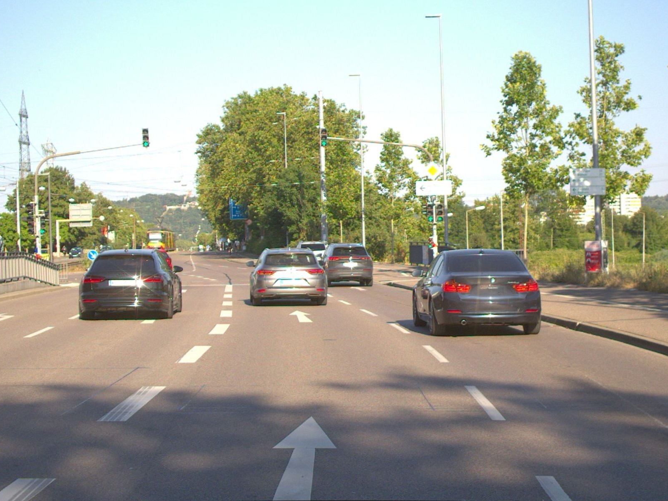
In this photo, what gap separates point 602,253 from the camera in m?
40.2

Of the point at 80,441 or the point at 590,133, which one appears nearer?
the point at 80,441

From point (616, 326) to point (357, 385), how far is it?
9.14 meters

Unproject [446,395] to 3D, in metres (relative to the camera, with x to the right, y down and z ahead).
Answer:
(1.13, 1.45, 14.44)

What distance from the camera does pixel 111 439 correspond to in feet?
37.1

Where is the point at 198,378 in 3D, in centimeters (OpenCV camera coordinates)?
(-155, 146, 1634)

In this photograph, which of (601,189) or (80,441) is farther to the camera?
(601,189)

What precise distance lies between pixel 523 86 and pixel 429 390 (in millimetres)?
41736

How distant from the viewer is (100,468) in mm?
9882

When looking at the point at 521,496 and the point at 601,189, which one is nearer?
the point at 521,496

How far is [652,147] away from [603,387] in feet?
102

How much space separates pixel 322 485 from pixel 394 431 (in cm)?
275

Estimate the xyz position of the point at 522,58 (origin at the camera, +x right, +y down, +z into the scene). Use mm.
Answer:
(7396, -7465, 55934)

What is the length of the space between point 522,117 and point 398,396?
42.4m

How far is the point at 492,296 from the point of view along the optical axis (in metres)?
22.2

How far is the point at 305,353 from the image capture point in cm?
1978

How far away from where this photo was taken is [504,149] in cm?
5605

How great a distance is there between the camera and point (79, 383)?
51.7 feet

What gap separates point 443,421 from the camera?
12.4 m

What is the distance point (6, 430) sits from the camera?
11999 millimetres

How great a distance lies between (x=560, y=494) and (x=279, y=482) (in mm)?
1817

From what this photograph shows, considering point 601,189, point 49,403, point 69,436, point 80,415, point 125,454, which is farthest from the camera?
point 601,189

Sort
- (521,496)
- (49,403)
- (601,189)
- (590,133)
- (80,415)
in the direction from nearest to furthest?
(521,496), (80,415), (49,403), (601,189), (590,133)
